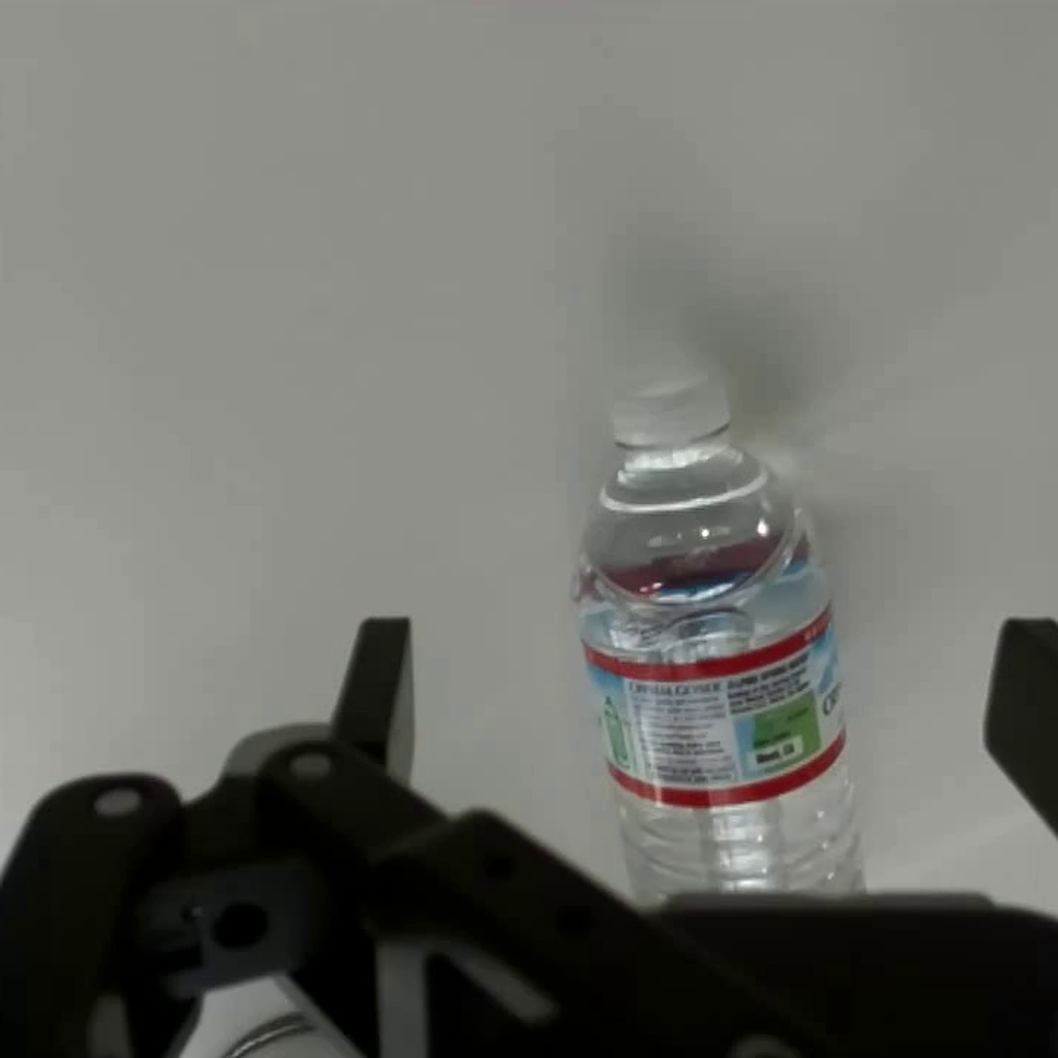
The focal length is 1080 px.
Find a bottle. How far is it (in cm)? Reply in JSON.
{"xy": [703, 592], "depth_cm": 25.4}
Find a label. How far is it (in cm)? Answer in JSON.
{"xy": [722, 725], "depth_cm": 25.7}
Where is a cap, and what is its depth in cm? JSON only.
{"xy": [669, 409], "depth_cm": 28.2}
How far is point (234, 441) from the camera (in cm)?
31.0
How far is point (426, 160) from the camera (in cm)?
27.7
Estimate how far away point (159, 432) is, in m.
0.311
